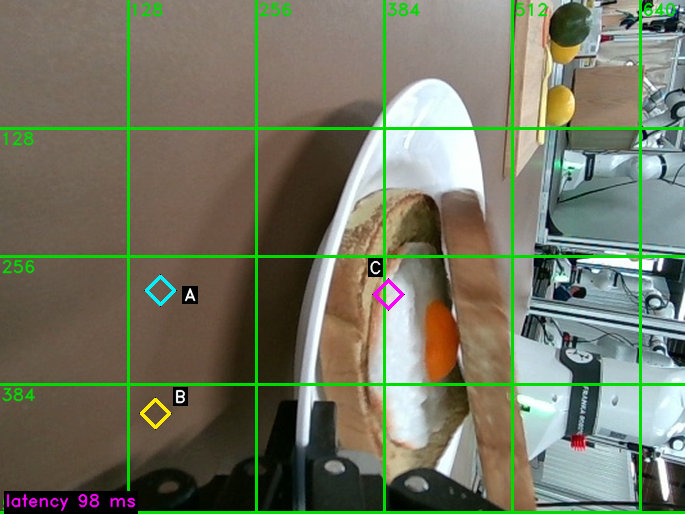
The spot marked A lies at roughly 12 cm from the camera.
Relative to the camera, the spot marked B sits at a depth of 12 cm.
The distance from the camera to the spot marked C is 19 cm.
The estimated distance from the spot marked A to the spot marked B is 3 cm.
